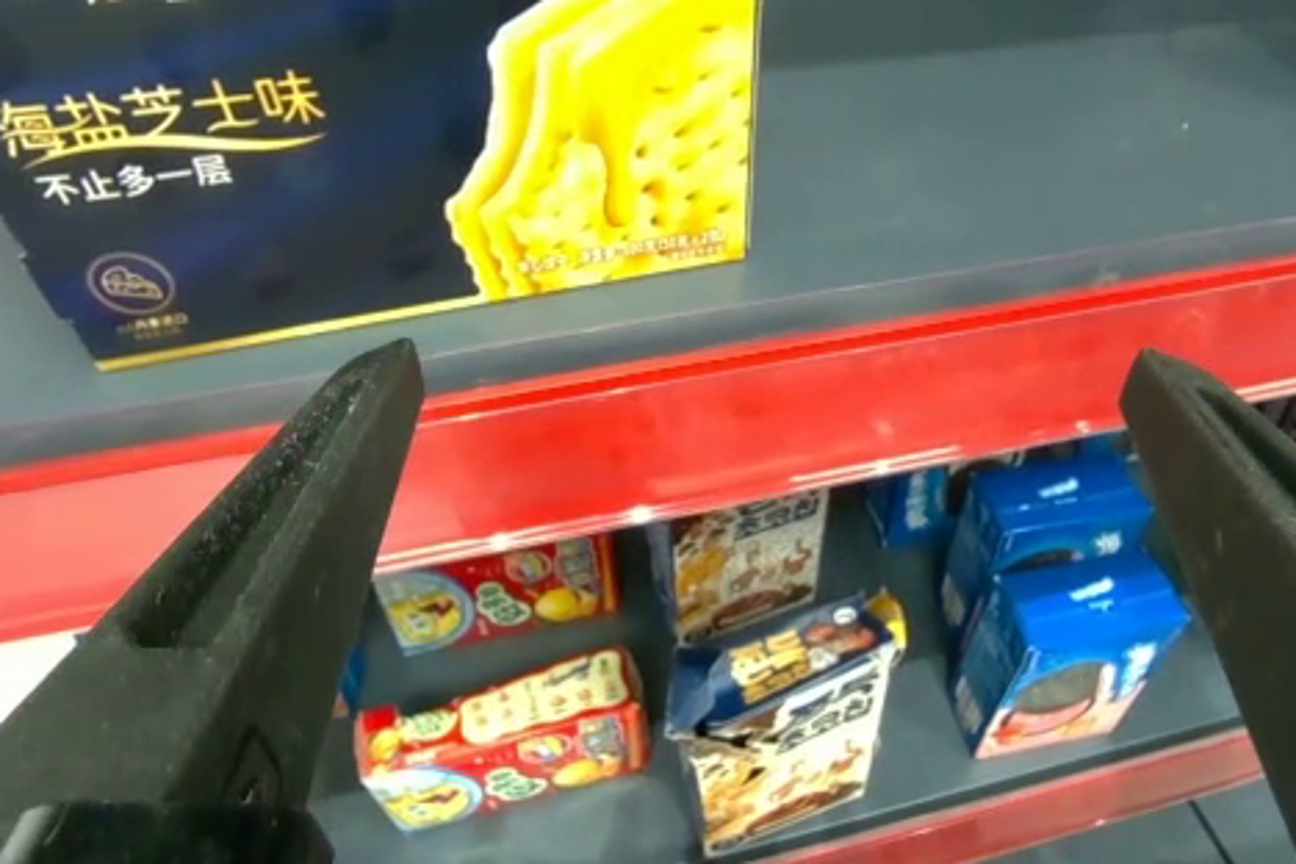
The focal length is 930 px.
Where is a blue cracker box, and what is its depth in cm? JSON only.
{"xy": [1078, 624], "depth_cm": 48.3}
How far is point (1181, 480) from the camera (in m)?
0.115
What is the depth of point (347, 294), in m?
0.207
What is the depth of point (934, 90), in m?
0.294
